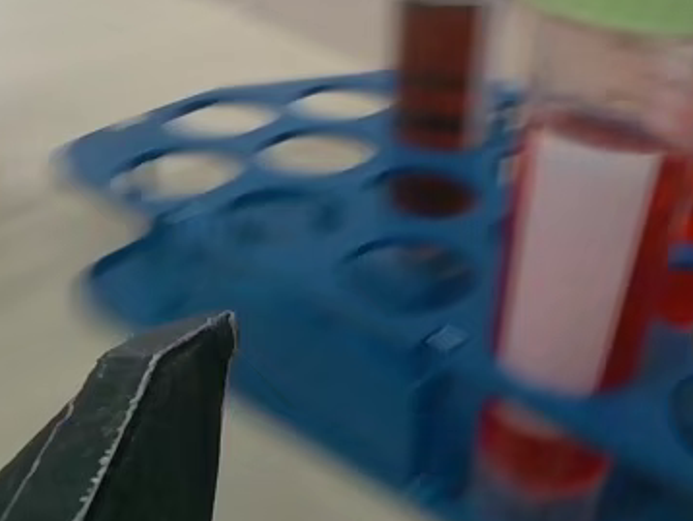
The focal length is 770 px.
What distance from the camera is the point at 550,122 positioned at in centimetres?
10.8

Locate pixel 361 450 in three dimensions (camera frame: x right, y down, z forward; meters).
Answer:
(0.003, 0.041, 0.166)

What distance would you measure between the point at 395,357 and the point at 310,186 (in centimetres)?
5.9

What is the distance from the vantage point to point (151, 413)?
0.073m

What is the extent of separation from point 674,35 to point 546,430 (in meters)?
0.071

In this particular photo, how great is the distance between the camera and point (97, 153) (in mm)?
195

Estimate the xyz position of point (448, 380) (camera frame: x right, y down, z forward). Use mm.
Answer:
(19, 22, 139)

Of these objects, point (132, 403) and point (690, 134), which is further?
point (690, 134)

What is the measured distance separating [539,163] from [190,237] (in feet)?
0.273

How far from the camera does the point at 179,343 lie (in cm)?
8.5

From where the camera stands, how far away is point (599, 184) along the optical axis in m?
0.107

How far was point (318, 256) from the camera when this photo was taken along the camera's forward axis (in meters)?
0.159

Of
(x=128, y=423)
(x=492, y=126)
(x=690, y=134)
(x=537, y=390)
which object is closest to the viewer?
(x=128, y=423)

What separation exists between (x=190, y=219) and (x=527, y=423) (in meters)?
0.084

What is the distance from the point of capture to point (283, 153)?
23.0 centimetres

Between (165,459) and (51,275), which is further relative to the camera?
(51,275)

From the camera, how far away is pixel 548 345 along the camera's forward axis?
0.125 m
